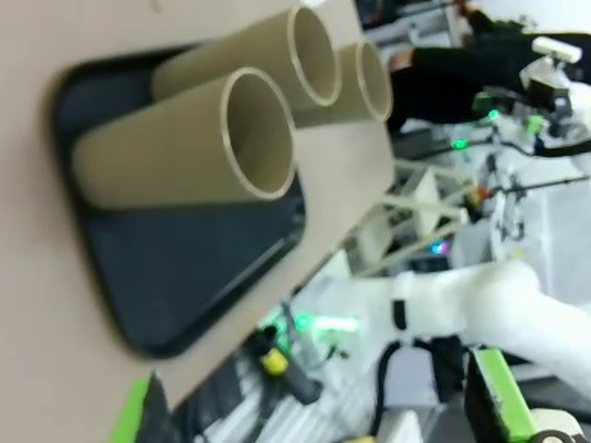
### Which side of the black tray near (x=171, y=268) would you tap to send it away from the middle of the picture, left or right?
right

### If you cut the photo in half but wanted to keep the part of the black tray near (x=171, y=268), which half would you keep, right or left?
left

